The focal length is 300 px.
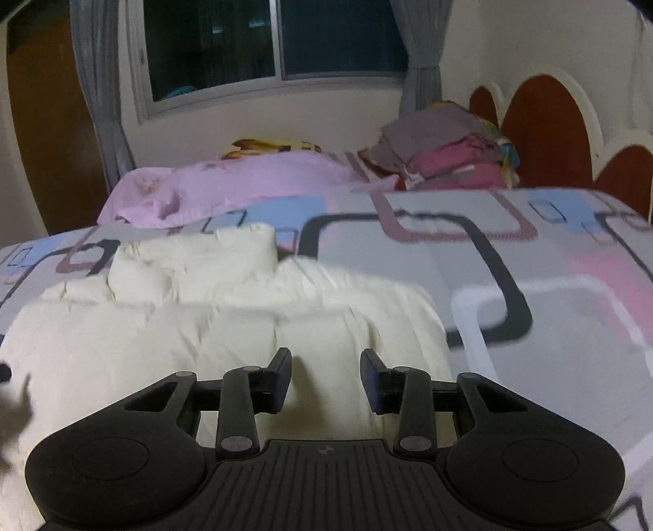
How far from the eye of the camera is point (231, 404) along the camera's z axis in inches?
2.86

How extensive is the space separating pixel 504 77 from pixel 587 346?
1.596 metres

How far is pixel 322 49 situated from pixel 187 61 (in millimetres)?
794

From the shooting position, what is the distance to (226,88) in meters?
1.429

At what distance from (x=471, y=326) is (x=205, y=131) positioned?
70.46 inches

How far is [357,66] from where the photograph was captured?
142.2 cm

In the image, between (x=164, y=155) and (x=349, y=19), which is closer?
(x=349, y=19)

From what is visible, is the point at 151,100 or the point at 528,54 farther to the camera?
the point at 151,100

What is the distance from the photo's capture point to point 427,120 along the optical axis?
1268mm

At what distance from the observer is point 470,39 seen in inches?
48.72

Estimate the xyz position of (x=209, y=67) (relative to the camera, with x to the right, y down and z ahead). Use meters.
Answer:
(-0.699, -1.232, 1.344)

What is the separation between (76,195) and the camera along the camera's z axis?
151.3cm

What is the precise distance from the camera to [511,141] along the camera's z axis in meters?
1.167

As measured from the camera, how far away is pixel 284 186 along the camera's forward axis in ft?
2.045

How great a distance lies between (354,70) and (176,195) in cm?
141.6

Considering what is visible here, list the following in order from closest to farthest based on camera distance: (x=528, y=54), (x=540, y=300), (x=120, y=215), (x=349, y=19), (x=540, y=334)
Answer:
(x=540, y=334) < (x=540, y=300) < (x=120, y=215) < (x=528, y=54) < (x=349, y=19)

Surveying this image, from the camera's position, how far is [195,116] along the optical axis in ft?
4.811

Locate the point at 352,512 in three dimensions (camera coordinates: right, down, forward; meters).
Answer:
(0.004, 0.038, 0.040)

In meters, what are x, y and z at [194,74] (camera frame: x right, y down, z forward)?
(-0.796, -1.204, 1.355)

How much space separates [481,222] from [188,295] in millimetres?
401

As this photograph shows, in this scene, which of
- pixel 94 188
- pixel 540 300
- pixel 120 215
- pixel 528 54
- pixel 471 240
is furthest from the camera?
pixel 94 188

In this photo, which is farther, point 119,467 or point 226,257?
point 226,257

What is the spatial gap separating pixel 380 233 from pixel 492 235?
0.161m
